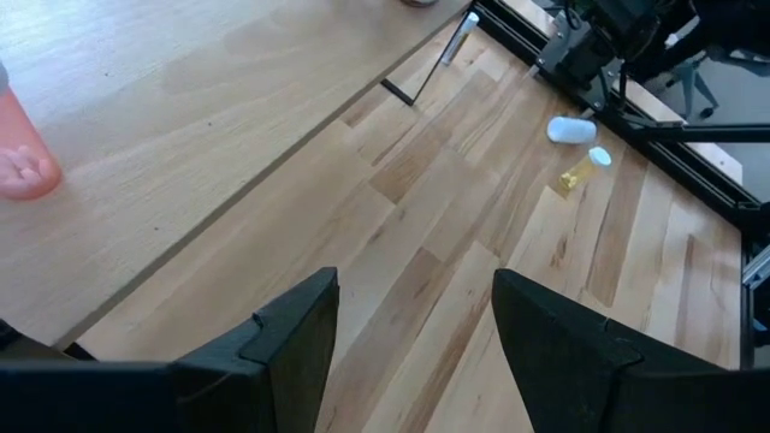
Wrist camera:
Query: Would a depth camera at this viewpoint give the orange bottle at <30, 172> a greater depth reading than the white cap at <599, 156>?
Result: No
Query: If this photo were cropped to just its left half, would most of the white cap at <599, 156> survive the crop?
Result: No
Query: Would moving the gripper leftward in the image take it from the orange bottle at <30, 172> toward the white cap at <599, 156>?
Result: No
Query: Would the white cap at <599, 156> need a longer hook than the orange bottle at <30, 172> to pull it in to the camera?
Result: Yes
